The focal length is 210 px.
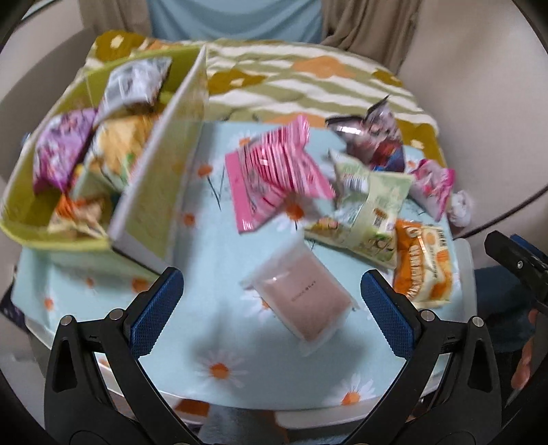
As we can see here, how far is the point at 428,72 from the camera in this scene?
735 mm

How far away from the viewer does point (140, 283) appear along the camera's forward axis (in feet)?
0.652

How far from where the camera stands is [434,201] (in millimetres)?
250

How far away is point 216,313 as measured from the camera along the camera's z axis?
19.5 cm

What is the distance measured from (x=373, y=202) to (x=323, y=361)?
0.171 m

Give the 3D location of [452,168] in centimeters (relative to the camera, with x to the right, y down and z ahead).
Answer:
(83.1, -19.4, 70.1)

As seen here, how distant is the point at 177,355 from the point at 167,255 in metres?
0.110

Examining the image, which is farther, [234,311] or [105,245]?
[234,311]

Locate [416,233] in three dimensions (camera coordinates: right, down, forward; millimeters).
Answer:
(162, 26, 197)

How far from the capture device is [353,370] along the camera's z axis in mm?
168

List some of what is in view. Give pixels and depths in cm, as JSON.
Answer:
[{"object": "daisy-print cloth", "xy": [219, 274], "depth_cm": 21.5}, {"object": "dark foil bag", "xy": [373, 137], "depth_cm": 22.7}, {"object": "pale green bag", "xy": [366, 212], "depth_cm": 18.1}, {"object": "orange bag", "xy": [423, 267], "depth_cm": 17.8}, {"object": "yellow-green box", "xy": [151, 191], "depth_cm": 14.5}, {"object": "dusty-pink flat packet", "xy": [303, 301], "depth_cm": 17.6}]

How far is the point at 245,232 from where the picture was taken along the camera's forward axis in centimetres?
23.8

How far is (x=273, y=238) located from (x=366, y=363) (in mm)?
185

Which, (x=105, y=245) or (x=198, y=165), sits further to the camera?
(x=198, y=165)

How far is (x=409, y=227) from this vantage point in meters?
0.206

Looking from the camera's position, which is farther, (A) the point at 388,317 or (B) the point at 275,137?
(B) the point at 275,137

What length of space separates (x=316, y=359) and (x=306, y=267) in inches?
4.06

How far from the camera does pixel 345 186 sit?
0.203 meters
